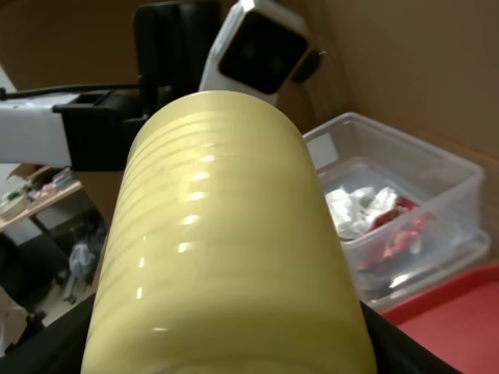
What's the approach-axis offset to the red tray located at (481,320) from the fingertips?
~7.3 inches.

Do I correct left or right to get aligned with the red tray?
Right.

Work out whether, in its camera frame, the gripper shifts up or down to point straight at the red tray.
Down.

